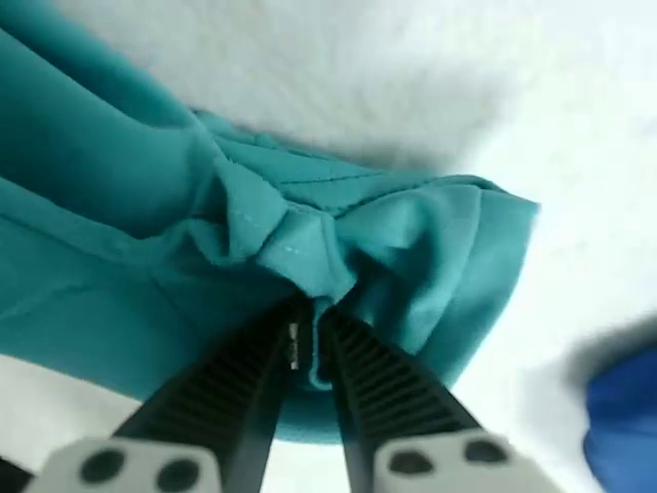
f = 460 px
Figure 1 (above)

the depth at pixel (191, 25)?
Around 0.123m.
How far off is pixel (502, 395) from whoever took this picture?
Estimated at 0.193m.
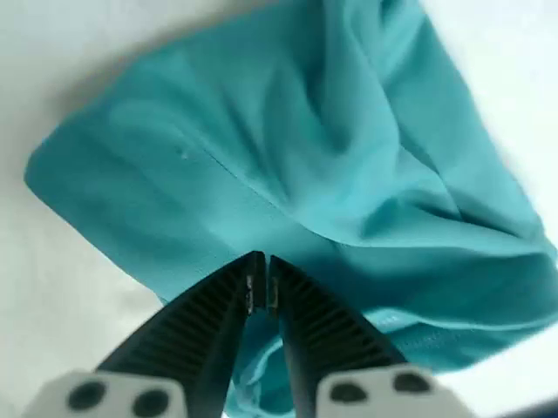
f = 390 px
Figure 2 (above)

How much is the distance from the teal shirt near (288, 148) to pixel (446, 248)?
They're about 0.080m apart.
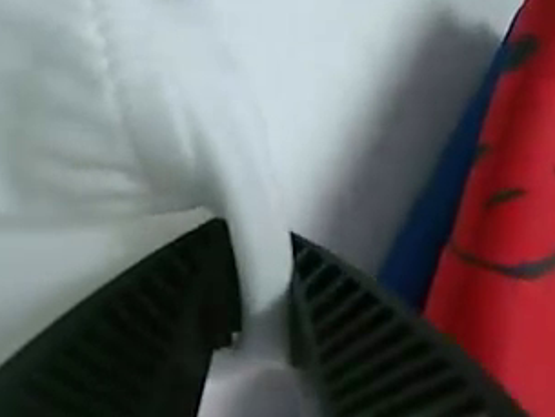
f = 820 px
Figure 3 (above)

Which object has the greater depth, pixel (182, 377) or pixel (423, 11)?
Pixel (423, 11), by depth.
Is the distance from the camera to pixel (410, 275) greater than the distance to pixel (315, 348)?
Yes
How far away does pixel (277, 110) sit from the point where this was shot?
Pixel (277, 110) sits about 0.180m away.
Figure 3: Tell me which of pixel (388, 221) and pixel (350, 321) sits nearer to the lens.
Closer: pixel (350, 321)
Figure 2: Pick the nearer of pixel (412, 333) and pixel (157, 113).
Pixel (157, 113) is closer to the camera.
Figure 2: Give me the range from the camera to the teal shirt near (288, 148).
The depth is 0.147m.
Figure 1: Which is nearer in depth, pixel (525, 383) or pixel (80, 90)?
I'd say pixel (80, 90).
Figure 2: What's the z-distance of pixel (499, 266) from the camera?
Roughly 0.169m.
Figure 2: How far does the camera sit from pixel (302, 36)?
I'd estimate 0.140m.
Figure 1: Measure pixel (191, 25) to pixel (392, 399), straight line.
About 0.106m, straight-line.
